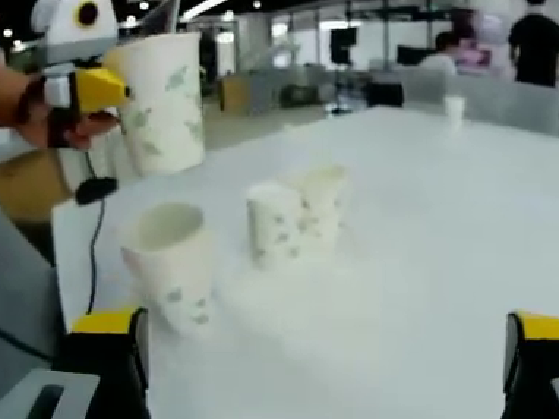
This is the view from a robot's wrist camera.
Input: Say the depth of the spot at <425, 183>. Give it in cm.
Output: Roughly 48.2 cm.
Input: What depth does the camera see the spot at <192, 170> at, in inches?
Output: It's 25.2 in away.
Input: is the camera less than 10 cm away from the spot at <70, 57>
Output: No.
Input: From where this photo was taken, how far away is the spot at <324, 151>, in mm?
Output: It's 678 mm away.
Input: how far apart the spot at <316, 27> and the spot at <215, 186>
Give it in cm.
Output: Roughly 547.0 cm.
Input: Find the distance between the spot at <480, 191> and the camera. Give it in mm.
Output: It's about 431 mm away.
